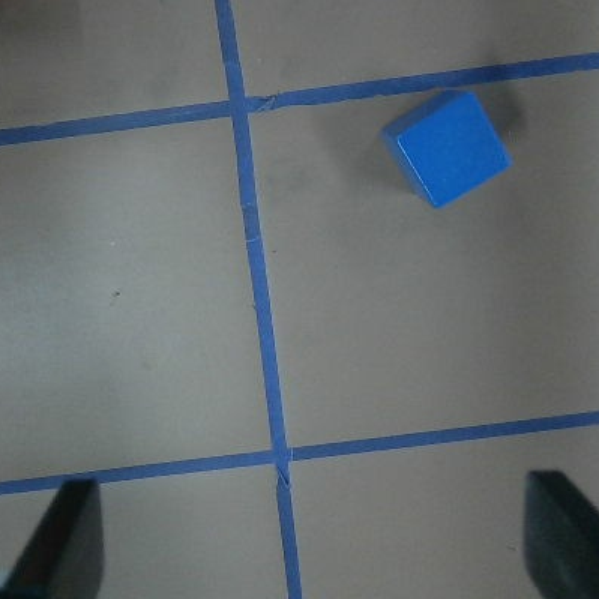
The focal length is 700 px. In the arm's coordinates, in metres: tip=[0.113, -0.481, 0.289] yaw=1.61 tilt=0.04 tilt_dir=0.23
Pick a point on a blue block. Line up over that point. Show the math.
Blue block: pixel (445, 144)
Where the gripper would land: (272, 257)
Offset right in the picture ≈ 0.096 m
Offset up in the picture ≈ 0.072 m
Picture right, in the arm's axes = (cos(yaw), sin(yaw)) = (cos(1.61), sin(1.61)) = (-0.039, 0.999)
Picture up, in the arm's axes = (-sin(yaw), cos(yaw)) = (-0.999, -0.039)
Move = offset right × picture right + offset up × picture up = 0.096 × (-0.039, 0.999) + 0.072 × (-0.999, -0.039) = (-0.076, 0.093) m
Goal = tip + move = (0.113, -0.481) + (-0.076, 0.093) = (0.037, -0.388) m
Distance to move = √((-0.076)² + 0.093²) = 0.120 m
Lined up before the move (within 0.02 m)? 0.120 ≥ 0.02, so no
